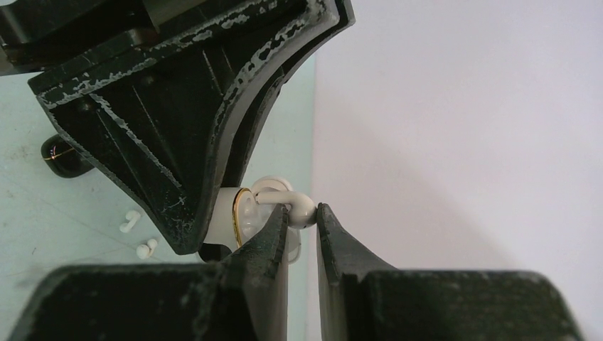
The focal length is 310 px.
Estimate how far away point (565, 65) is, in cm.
56.6
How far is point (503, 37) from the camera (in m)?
0.607
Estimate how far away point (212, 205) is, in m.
0.125
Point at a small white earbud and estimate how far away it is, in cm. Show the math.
Location: (132, 216)
Endpoints: (121, 231), (136, 212)
Span in the image = √((136 − 121)² + (231 − 212)²) = 24 px
Real span ≈ 2.7 cm
Depth = focal length × real span ÷ span in the image = 310 × 2.7 ÷ 24 = 34.9 cm
